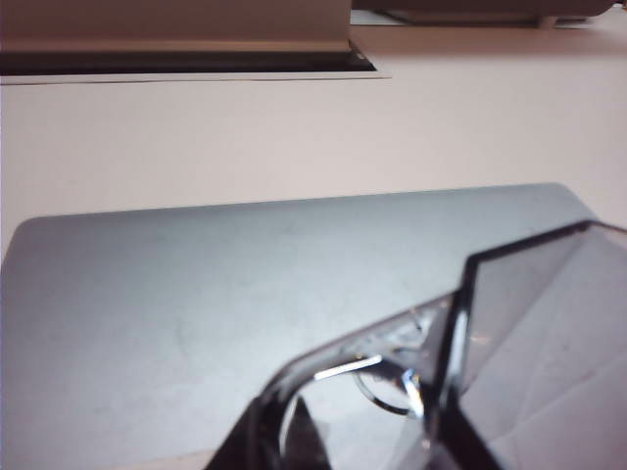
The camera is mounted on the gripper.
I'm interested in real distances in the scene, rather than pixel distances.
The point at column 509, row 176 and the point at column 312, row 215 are 17.7 cm apart.
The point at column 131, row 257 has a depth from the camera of 21.2 cm.
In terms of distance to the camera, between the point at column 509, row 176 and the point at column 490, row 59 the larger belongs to the point at column 490, row 59.
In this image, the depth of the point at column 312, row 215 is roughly 24.9 cm.
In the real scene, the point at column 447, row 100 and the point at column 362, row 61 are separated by 11.1 cm, point to point.
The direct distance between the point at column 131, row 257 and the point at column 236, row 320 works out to 6.3 cm.
